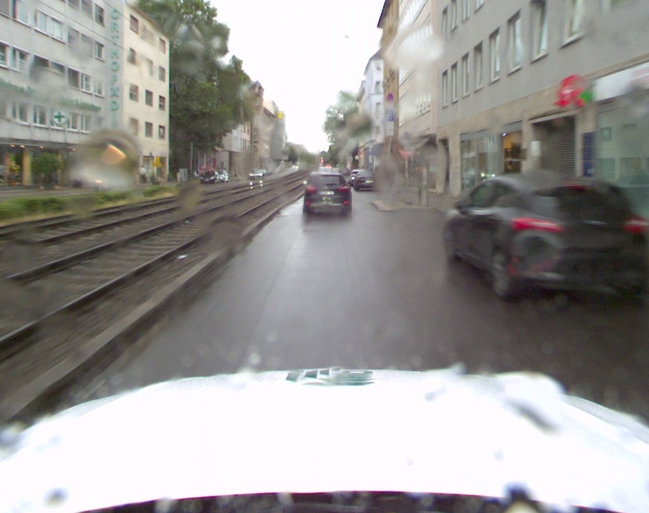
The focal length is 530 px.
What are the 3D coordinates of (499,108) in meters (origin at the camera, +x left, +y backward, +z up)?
(-6.36, -18.60, 5.33)

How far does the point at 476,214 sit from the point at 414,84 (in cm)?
3013

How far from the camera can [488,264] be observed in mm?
6485

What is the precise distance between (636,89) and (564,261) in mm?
6560

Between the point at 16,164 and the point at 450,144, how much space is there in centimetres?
2787

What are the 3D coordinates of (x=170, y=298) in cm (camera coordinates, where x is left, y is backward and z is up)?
(180, -638, -45)

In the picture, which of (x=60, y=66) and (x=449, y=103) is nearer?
(x=449, y=103)

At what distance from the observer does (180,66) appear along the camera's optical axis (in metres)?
72.3

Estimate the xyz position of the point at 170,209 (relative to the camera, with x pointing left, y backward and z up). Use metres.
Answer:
(6.40, -22.01, 2.00)

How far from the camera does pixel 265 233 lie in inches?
518

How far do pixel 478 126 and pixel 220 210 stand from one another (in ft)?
36.1

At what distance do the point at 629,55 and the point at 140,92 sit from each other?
47648mm

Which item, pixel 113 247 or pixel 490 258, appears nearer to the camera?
pixel 490 258

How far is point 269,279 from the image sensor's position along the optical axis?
301 inches

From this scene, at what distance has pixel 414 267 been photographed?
836cm

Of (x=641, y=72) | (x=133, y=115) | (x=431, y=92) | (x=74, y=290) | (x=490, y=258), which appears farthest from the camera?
(x=133, y=115)

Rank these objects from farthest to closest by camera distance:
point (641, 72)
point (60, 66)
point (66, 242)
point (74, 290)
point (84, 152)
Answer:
1. point (84, 152)
2. point (60, 66)
3. point (66, 242)
4. point (641, 72)
5. point (74, 290)

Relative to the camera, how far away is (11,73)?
31.7 meters

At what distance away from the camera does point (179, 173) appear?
210 ft

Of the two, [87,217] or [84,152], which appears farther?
[84,152]

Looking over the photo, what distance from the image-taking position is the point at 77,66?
40105mm

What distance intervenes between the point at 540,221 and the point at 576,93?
7.69 metres

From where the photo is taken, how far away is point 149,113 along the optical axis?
172ft
